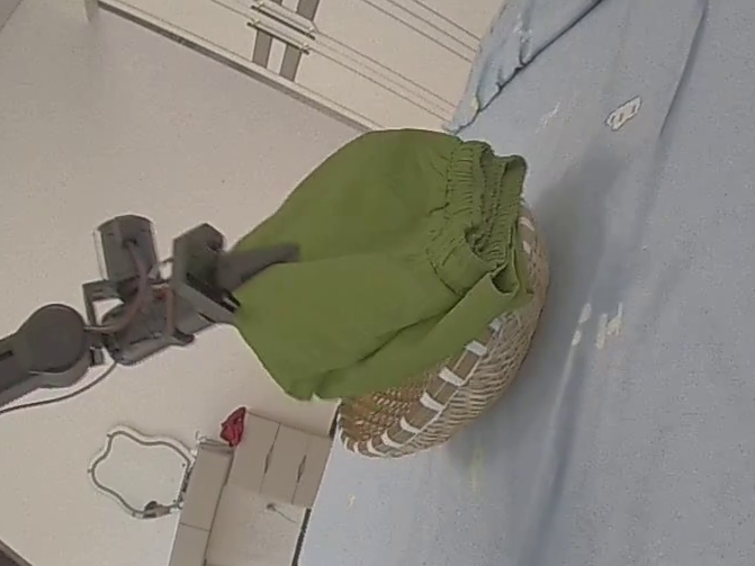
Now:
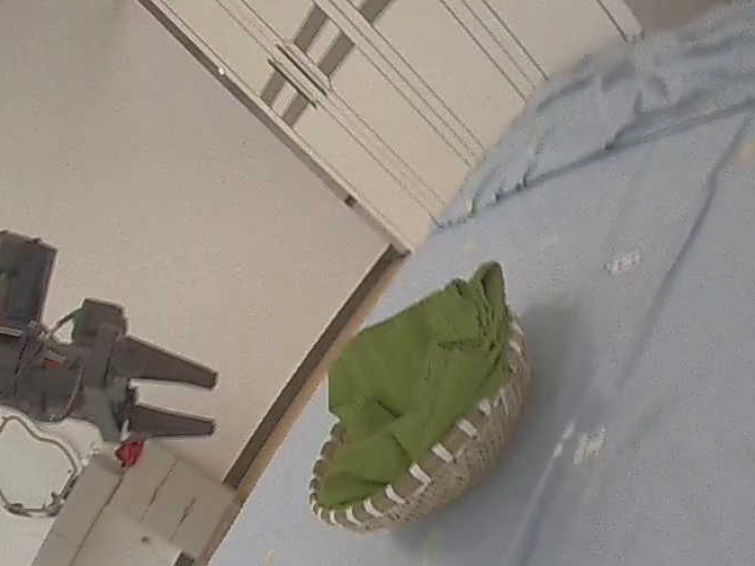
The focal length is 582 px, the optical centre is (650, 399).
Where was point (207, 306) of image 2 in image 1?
hidden
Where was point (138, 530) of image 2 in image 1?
[261, 499]
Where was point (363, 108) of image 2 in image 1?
[354, 39]
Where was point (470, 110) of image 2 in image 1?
[461, 9]
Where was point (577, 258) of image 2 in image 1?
[579, 124]
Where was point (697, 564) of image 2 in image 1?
[737, 447]
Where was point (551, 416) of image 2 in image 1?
[569, 302]
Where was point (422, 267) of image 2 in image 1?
hidden
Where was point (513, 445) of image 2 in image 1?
[539, 342]
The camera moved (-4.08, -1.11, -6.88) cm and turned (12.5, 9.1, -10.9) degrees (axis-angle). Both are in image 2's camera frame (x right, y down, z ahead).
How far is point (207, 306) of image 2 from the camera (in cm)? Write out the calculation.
Match in image 1: hidden, so can't triangulate
Estimated depth ≈ 240.9 cm
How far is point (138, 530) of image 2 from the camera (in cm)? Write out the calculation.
Match in image 1: (261, 499)
Lens distortion: too large to triangulate
Estimated depth ≈ 238.9 cm
